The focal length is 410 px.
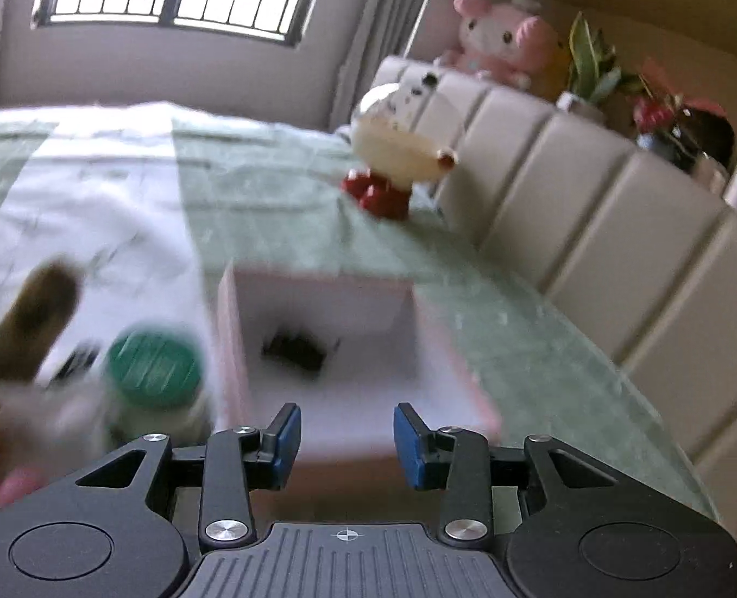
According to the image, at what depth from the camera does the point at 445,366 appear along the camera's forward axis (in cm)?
36.9

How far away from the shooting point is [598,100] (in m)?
0.83

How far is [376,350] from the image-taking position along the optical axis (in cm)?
42.4

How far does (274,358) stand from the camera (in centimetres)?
36.6

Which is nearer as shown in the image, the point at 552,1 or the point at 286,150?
the point at 286,150

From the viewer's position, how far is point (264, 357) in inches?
14.27

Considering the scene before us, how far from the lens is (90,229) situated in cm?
42.2

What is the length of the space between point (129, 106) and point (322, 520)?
2025 millimetres

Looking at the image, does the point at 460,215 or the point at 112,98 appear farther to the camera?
the point at 112,98

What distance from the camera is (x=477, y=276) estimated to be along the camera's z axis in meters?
0.67

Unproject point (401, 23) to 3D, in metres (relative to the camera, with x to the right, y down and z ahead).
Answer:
(0.179, -1.368, 1.670)

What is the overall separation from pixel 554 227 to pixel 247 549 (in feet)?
2.26

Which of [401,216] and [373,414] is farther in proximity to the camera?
[401,216]

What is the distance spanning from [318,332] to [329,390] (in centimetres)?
7.1

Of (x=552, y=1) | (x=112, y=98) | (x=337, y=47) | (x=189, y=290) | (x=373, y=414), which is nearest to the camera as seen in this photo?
(x=373, y=414)

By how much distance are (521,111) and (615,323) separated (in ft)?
1.46

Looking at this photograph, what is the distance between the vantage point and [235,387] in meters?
0.25

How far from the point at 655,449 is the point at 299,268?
21.76 inches

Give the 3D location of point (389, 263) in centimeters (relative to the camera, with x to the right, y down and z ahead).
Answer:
(3.0, -5.1, 59.4)

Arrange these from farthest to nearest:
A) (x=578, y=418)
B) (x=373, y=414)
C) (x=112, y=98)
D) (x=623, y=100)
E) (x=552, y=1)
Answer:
1. (x=112, y=98)
2. (x=552, y=1)
3. (x=623, y=100)
4. (x=578, y=418)
5. (x=373, y=414)

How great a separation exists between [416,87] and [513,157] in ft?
0.74

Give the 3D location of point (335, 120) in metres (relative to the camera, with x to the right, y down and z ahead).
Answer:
(-0.158, -0.921, 1.944)

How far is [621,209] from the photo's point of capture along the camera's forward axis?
52.3 cm
